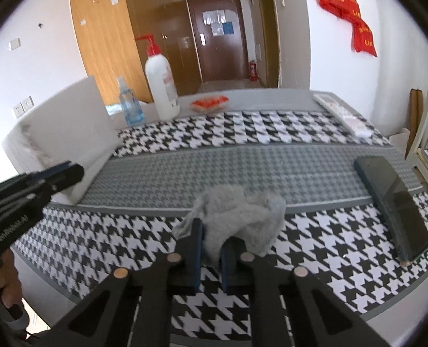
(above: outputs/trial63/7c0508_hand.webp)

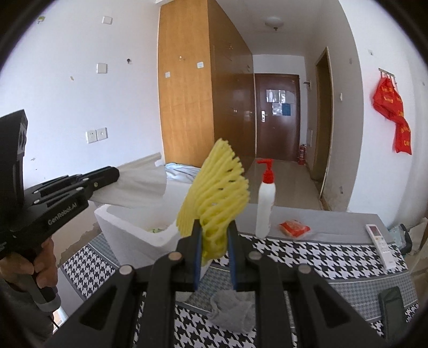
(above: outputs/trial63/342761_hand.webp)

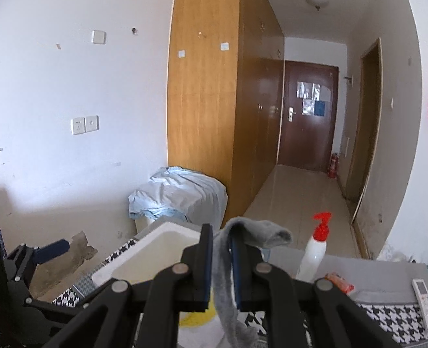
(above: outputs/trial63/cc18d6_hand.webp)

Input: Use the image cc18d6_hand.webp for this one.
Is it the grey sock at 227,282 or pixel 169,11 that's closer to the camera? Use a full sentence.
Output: Depth-wise, of the grey sock at 227,282 and pixel 169,11, the nearer is the grey sock at 227,282.
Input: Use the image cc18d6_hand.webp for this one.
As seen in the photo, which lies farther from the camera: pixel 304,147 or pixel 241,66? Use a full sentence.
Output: In terms of distance to the camera, between pixel 304,147 and pixel 241,66 the larger belongs to pixel 304,147.
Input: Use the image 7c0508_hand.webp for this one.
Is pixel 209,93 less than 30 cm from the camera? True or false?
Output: False.
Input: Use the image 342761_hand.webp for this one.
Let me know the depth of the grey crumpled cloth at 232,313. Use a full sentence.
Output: Relative to the camera, the grey crumpled cloth at 232,313 sits at a depth of 18.6 cm.
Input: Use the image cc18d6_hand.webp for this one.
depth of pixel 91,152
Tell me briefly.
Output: Looking through the camera, pixel 91,152 is about 96.5 cm away.
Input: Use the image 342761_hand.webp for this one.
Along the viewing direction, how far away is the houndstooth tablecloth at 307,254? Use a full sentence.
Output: The estimated depth of the houndstooth tablecloth at 307,254 from the camera is 30.4 cm.
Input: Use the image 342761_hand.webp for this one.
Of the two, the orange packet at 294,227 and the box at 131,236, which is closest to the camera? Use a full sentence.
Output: Checking the orange packet at 294,227 against the box at 131,236, the one with less depth is the box.
